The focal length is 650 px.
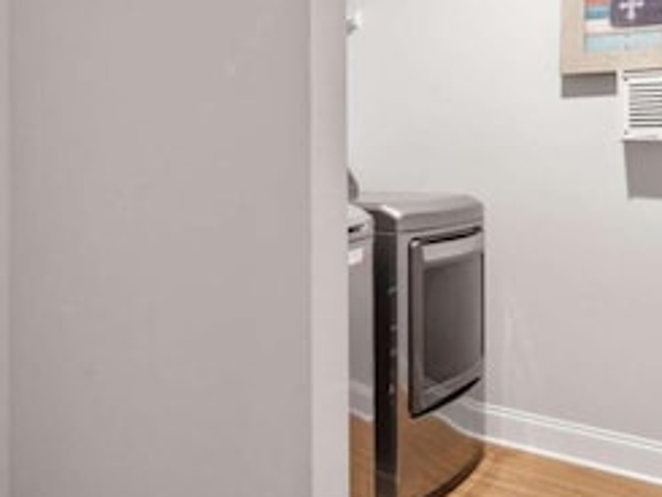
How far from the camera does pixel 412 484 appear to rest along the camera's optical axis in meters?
2.23

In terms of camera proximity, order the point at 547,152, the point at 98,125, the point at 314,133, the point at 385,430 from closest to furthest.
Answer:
the point at 314,133 → the point at 98,125 → the point at 385,430 → the point at 547,152

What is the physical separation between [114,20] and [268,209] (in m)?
0.49

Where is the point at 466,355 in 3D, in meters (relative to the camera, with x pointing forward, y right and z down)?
(2.51, 0.42, 0.35)

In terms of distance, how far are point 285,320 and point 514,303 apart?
75.4 inches

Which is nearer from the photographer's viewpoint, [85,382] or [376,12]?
[85,382]

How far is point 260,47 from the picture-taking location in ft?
3.32

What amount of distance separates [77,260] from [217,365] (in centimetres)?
38

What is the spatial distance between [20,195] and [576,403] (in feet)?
7.17

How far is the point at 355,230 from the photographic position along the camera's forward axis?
1.74m

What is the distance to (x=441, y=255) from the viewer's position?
2263 millimetres

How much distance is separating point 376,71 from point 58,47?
192cm

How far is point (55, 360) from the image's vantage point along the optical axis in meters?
1.32

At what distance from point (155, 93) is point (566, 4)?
1.95 metres

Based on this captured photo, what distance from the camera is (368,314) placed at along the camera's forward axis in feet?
6.62

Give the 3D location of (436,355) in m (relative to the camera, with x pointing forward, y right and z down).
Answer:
(2.30, 0.29, 0.32)

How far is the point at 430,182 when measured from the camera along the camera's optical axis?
2.91m

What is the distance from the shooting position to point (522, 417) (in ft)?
9.36

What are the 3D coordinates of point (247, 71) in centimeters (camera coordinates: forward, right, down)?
(103, -14, -29)

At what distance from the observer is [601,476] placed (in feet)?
8.82

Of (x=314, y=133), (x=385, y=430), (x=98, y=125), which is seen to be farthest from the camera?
(x=385, y=430)

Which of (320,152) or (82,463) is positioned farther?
(82,463)

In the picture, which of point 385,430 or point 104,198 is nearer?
point 104,198
